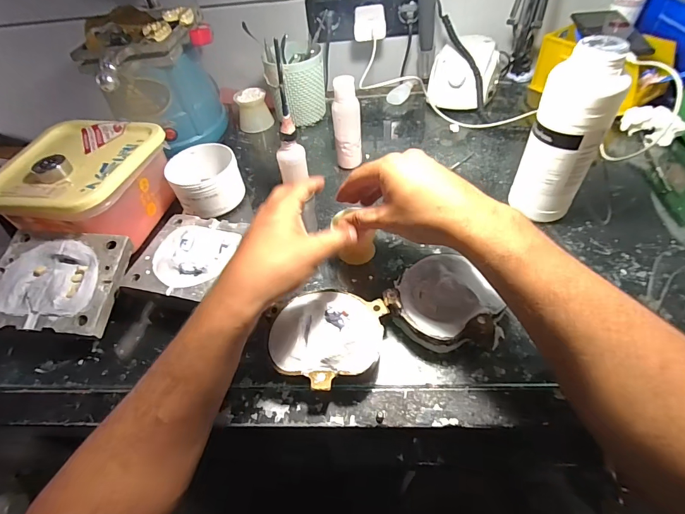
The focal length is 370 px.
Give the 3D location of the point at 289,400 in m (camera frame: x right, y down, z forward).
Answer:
(-0.048, 0.131, 0.335)

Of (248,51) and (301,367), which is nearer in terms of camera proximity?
(301,367)

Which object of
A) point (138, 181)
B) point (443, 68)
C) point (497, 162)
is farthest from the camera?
point (443, 68)

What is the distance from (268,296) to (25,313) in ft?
0.906

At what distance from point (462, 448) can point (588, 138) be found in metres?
0.417

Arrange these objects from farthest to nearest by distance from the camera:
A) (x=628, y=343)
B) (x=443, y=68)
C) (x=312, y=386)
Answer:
1. (x=443, y=68)
2. (x=312, y=386)
3. (x=628, y=343)

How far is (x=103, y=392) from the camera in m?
0.356

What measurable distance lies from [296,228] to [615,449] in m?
0.272

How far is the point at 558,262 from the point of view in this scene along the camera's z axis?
10.08 inches

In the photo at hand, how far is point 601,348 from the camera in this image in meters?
0.233

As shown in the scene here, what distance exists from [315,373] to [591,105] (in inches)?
13.67

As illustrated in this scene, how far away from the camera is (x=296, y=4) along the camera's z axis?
0.652 meters

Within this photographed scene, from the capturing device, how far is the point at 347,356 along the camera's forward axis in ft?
1.057

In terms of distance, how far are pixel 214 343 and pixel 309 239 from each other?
0.359 feet

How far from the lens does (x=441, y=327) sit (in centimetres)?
33.8

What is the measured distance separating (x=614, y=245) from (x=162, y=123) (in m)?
0.624

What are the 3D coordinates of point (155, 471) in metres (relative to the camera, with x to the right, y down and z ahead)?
(-0.127, 0.145, 0.248)

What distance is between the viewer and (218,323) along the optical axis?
10.32 inches

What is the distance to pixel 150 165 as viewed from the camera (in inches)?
18.14

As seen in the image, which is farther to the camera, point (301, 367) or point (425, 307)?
point (425, 307)

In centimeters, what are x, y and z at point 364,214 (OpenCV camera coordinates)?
(2.1, -4.0, 34.4)

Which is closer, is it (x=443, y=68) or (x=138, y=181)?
(x=138, y=181)

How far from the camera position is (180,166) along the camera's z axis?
49.2 centimetres
